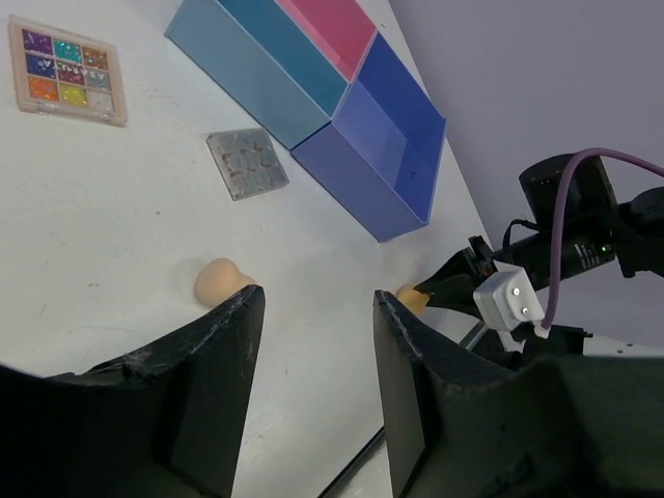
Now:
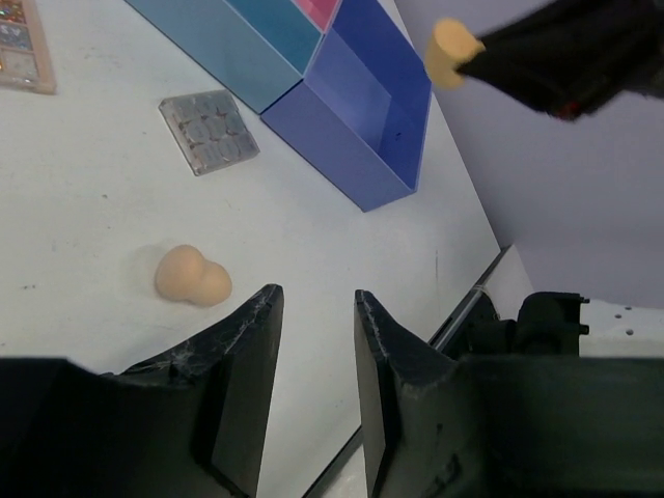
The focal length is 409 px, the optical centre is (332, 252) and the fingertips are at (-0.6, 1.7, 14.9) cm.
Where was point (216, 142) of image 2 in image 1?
[252, 172]
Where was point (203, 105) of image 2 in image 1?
[243, 140]
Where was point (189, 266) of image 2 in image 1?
[225, 277]
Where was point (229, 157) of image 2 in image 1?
[263, 185]
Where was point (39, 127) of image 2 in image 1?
[111, 152]
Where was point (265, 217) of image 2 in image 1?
[291, 240]
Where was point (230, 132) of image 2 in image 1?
[265, 164]
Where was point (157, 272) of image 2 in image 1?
[197, 280]
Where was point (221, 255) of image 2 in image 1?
[252, 270]
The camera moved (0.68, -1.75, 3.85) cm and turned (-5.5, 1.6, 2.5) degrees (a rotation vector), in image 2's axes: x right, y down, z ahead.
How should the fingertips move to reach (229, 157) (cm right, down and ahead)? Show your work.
Match in image 1: (263, 185)
Lens distortion: small
With the camera's turn undone = (263, 185) rotated by (5.5, -1.6, -2.5) degrees = (246, 147)
Shift in x = 246 − 229 = 17 px
Pixels from centre = 246 − 332 = -86 px
Depth = (focal length × move right − pixels from centre × move ahead) / shift = (409 × 0.68 − (-86) × 3.85) / 17 = (278.12 − (-331.1)) / 17 = 609.22 / 17 = 35.8 cm
Right of the camera = (x − centre x) × depth / focal length = (229 − 332) × 35.8 / 409 = -9.0 cm
Down from the camera = (y − centre y) × depth / focal length = (157 − 252) × 35.8 / 409 = -8.3 cm
From the fingertips = (right, down, depth) − fingertips = (-9.0, -8.3, 35.8) − (-0.6, 1.7, 14.9) = (-8.4, -10.0, 20.9) cm
Would closing now pinch that exact spot? no
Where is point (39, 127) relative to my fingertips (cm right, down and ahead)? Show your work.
Match in image 1: (111, 152)
Lens distortion: small
With the camera's turn undone = (111, 152) rotated by (5.5, -1.6, -2.5) degrees = (84, 118)
Shift in x = 84 − 39 = 45 px
Pixels from centre = 84 − 332 = -248 px
Depth = (focal length × move right − pixels from centre × move ahead) / shift = (409 × 0.68 − (-248) × 3.85) / 45 = (278.12 − (-954.8)) / 45 = 1232.92 / 45 = 27.4 cm
Right of the camera ≈ -19.9 cm
Down from the camera ≈ -8.5 cm
From the fingertips = (right, down, depth) − fingertips = (-19.9, -8.5, 27.4) − (-0.6, 1.7, 14.9) = (-19.3, -10.2, 12.5) cm
Would closing now pinch that exact spot? no
